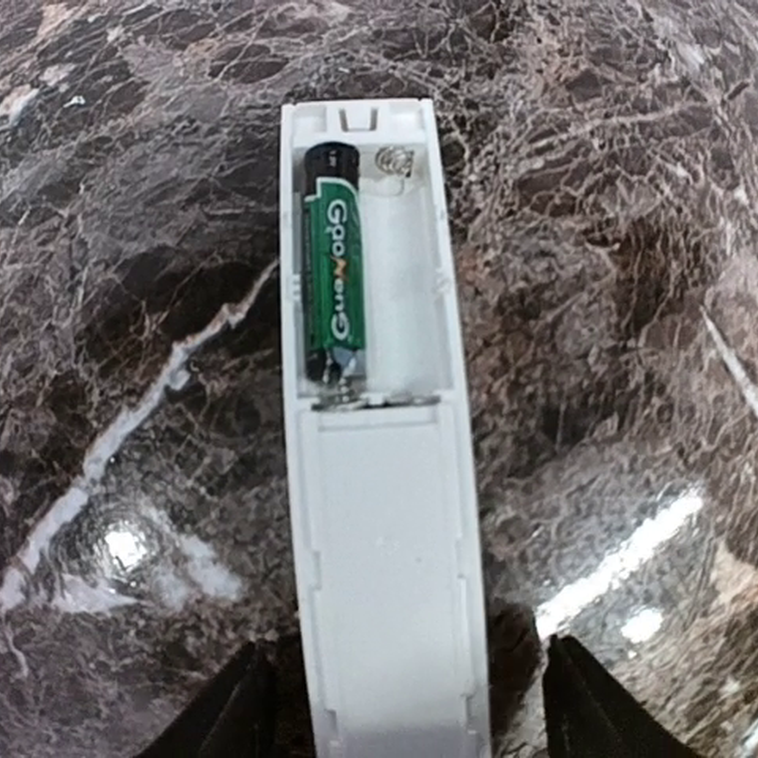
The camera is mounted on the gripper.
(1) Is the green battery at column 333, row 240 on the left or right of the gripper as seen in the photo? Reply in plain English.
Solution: To grasp the green battery at column 333, row 240, the jaws have to slide left.
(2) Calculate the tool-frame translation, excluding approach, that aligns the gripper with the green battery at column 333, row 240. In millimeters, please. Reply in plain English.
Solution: The sideways and vertical offset from the gripper's axis to the green battery at column 333, row 240 is 13 millimeters left and 73 millimeters up.
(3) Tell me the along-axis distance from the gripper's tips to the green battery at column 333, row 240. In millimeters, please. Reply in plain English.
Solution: Counting only the direction the gripper points, the green battery at column 333, row 240 is ahead of the jaw tips by 24 millimeters.
